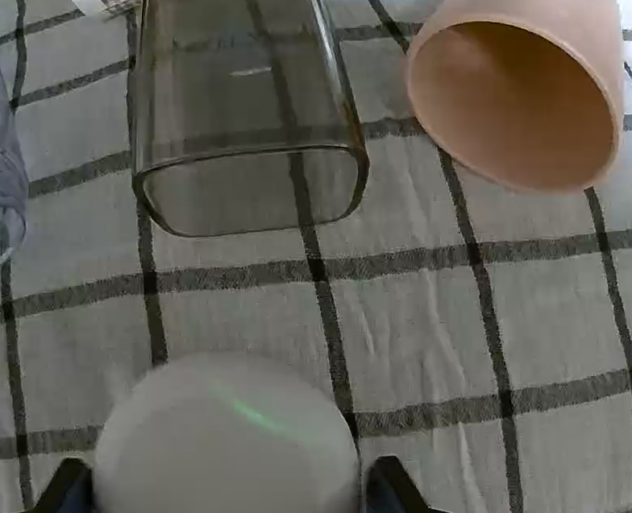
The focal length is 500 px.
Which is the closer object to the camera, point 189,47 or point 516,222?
point 189,47

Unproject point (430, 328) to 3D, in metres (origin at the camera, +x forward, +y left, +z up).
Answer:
(0.165, -0.039, -0.024)

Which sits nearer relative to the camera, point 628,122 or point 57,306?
point 57,306

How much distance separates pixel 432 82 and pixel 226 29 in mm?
73

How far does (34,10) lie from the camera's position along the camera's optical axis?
0.217 m

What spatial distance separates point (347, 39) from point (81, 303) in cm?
15.4

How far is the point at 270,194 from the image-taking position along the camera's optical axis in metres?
0.150

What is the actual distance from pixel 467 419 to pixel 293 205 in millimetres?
91

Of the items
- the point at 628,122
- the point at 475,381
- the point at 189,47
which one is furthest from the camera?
the point at 628,122

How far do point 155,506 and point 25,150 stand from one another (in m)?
0.170

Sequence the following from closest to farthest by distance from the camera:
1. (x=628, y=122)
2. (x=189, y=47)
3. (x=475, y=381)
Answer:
(x=189, y=47) → (x=475, y=381) → (x=628, y=122)

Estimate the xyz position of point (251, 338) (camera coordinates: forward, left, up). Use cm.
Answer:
(16.3, 2.2, -2.7)

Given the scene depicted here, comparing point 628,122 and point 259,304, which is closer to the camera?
point 259,304

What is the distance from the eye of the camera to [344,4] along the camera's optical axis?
8.22 inches

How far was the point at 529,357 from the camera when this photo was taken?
16.2 centimetres

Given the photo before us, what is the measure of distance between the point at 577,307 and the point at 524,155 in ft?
0.193

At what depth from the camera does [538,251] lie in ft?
0.569

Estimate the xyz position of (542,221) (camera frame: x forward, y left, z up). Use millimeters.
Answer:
(177, -88, 16)

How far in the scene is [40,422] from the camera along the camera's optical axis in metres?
0.154

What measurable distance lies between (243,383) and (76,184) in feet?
0.421

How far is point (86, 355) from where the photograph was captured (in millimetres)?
161

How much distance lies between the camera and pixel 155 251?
0.173 meters

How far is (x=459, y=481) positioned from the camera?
5.87 inches
